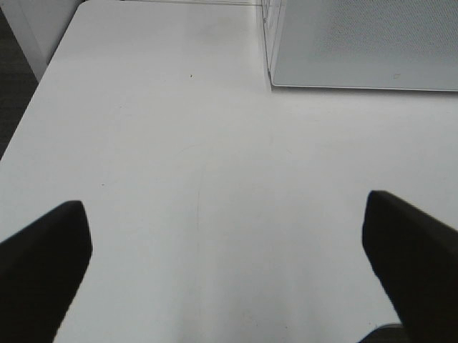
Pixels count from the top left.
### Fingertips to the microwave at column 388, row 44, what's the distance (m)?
About 0.446 metres.

